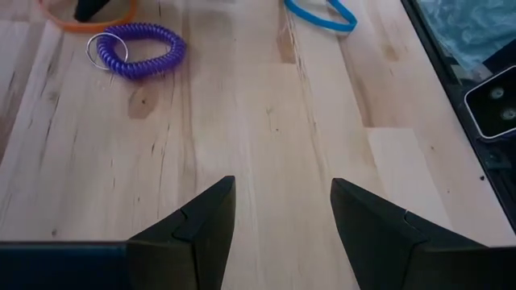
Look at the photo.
Would a 7 inches advance of the TCP along its approach vector fall short of the purple coil at (141, 50)?
=> no
For a straight-on approach to the purple coil at (141, 50), what lateral and vertical repositioning does the gripper need first?
=> left 3.7 inches, up 2.2 inches
